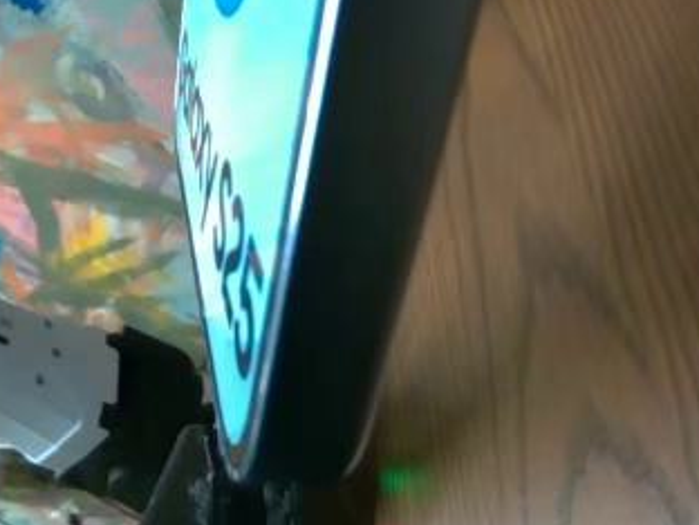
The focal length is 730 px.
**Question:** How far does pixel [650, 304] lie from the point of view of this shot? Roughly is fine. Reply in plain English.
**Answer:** In this image, the depth of pixel [650, 304] is roughly 33 centimeters.

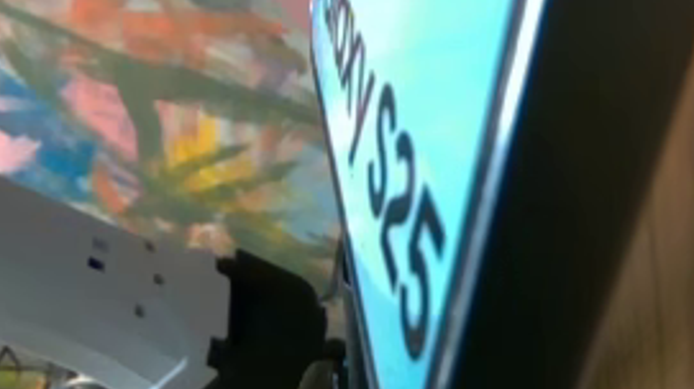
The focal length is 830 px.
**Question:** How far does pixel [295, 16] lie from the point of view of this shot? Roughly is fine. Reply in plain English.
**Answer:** In this image, the depth of pixel [295, 16] is roughly 102 centimeters.

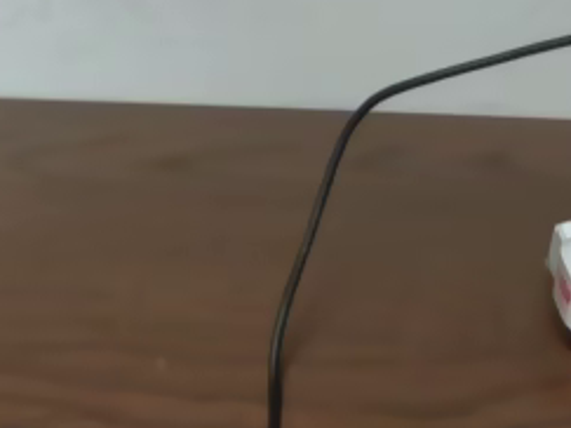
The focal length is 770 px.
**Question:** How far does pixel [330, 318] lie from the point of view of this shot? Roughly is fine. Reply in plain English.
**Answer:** In this image, the depth of pixel [330, 318] is roughly 39 centimeters.

